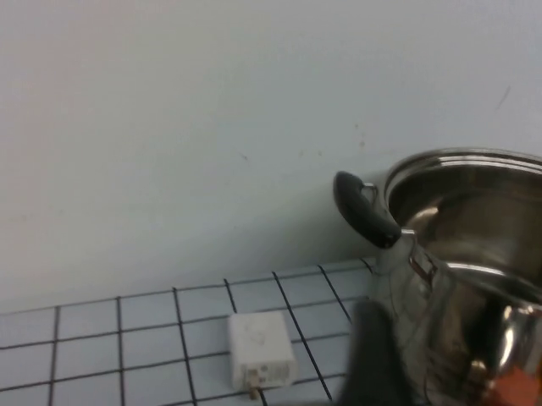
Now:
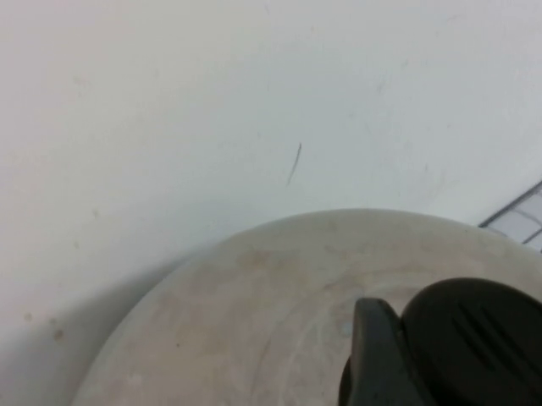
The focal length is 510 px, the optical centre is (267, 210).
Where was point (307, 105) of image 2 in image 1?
[516, 61]
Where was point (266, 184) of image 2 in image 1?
[481, 102]
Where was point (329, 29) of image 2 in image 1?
[536, 20]
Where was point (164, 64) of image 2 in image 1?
[453, 17]
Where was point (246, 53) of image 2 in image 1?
[490, 22]
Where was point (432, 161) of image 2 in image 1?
out of view
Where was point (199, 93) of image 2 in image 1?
[463, 36]
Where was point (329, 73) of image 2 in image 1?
[531, 45]
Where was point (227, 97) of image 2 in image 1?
[475, 42]
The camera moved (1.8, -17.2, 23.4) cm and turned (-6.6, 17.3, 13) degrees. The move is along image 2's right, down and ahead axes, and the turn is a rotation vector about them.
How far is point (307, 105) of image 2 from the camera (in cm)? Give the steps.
In image 1: (516, 61)
Lens distortion: small
With the camera's turn undone = (516, 61) rotated by (6.6, -17.3, -13) degrees = (310, -23)
Parallax in y = -23 − 105 = -128 px
Pixels from centre = -23 − 210 = -233 px
Depth = (focal length × move down − pixels from centre × move ahead) ÷ parallax = (510 × (-17.2) − (-233) × 23.4) ÷ (-128) = (-8772 − (-5452.2)) ÷ (-128) = -3319.8 ÷ (-128) = 25.9 cm
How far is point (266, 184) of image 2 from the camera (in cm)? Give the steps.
In image 1: (481, 102)
Lens distortion: small
With the camera's turn undone = (481, 102) rotated by (6.6, -17.3, -13) degrees = (287, 21)
Parallax in y = 21 − 184 = -163 px
Pixels from centre = 21 − 210 = -189 px
Depth = (focal length × move down − pixels from centre × move ahead) ÷ parallax = (510 × (-17.2) − (-189) × 23.4) ÷ (-163) = (-8772 − (-4422.6)) ÷ (-163) = -4349.4 ÷ (-163) = 26.7 cm
